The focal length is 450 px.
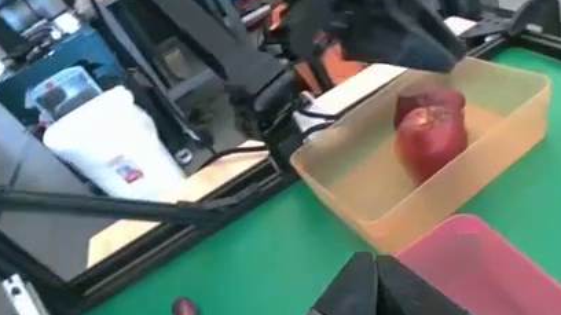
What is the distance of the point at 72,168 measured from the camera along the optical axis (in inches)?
92.67

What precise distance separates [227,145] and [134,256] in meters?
2.011

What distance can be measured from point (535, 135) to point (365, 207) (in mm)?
204

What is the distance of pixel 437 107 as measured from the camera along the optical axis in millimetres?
472

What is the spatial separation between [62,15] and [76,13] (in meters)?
0.070

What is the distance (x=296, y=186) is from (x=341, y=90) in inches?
8.41

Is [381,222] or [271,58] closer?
[381,222]

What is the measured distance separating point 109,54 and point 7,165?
2257 mm

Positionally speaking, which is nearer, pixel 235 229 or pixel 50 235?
pixel 235 229

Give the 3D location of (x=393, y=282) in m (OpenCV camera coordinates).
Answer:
(0.022, 0.024, 0.083)

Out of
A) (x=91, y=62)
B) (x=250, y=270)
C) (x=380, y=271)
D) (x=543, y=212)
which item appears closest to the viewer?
(x=380, y=271)

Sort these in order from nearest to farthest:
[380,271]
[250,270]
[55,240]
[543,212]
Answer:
[380,271], [543,212], [250,270], [55,240]

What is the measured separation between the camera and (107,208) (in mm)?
565

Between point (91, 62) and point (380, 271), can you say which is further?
point (91, 62)

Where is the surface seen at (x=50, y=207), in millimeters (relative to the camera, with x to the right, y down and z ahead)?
(-264, 59, 547)

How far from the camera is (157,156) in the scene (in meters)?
2.401

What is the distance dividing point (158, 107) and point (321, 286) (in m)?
2.404

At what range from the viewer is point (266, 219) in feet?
1.951

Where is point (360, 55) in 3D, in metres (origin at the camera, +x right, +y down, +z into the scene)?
(0.060, -0.075, 0.331)

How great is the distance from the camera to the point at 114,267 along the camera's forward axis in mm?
647

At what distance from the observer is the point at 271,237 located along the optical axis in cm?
56.0

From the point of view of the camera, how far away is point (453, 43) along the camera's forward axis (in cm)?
34.8

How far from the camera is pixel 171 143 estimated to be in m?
2.712
